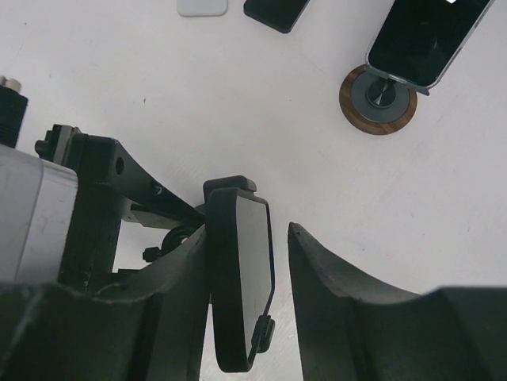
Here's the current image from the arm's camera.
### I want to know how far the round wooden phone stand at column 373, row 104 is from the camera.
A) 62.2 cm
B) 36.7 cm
B

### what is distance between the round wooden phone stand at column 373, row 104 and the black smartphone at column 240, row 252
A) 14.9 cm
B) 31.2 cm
B

